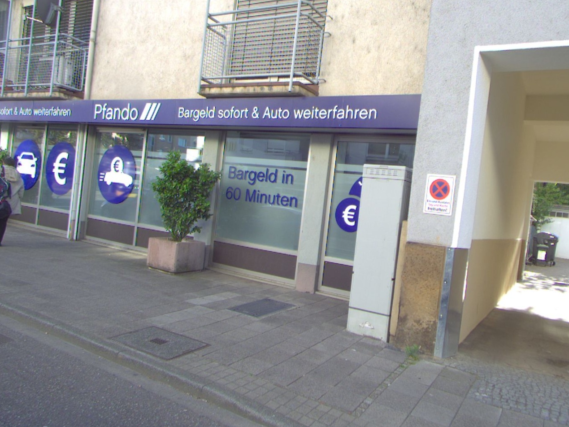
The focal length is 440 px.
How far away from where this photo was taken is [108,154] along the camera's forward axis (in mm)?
9825

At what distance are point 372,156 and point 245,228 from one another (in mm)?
3185

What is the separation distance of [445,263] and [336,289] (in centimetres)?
256

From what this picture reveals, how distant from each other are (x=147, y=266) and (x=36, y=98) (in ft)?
16.5

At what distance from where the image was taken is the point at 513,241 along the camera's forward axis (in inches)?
371

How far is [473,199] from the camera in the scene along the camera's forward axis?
4.52m

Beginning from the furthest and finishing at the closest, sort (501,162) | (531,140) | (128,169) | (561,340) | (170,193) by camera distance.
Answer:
1. (531,140)
2. (128,169)
3. (170,193)
4. (501,162)
5. (561,340)

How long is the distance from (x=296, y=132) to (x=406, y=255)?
124 inches

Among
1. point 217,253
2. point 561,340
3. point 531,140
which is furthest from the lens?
point 531,140

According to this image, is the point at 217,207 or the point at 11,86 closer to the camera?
the point at 217,207

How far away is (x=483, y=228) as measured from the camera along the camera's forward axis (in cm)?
564

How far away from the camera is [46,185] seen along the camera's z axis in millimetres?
10835

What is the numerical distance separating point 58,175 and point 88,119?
7.17 ft

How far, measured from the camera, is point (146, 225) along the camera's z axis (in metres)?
9.09

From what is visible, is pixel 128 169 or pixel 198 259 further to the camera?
pixel 128 169

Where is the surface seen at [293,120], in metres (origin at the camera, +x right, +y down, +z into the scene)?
(0.14, -1.33, 6.60)

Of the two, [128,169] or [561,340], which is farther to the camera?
[128,169]

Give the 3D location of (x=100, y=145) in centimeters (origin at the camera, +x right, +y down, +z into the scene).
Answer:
(-406, -144, 1024)

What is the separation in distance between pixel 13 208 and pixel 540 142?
44.6 ft

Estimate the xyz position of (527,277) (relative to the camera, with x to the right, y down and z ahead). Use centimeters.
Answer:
(842, 212, 1460)

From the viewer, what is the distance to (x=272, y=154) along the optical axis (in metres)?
9.98

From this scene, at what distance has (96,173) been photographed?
400 inches

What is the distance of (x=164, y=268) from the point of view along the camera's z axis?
7414 mm
